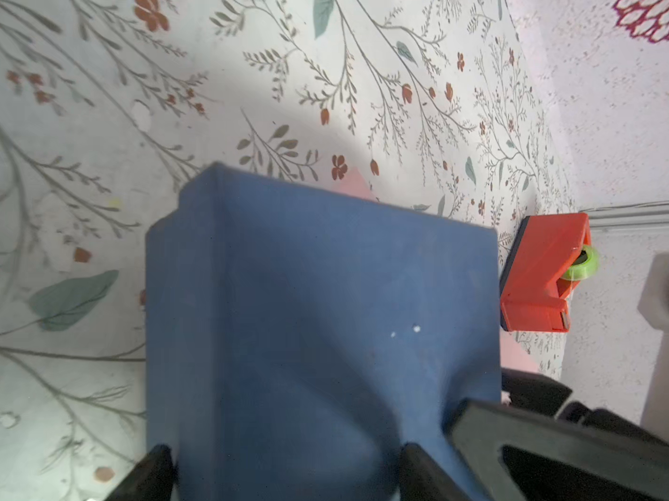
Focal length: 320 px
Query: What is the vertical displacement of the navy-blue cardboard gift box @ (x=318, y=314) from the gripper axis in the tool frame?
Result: Up 4.4 centimetres.
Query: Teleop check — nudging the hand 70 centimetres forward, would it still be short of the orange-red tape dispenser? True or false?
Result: False.
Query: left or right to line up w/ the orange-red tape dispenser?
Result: Right.
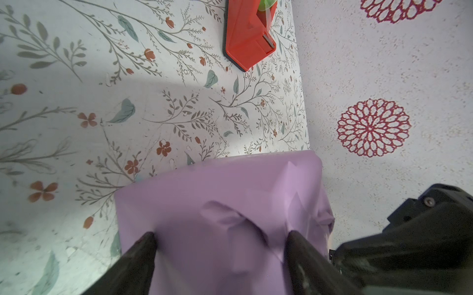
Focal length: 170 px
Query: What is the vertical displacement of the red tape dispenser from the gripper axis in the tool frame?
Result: Up 11.6 centimetres.
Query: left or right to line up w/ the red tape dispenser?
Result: Right.
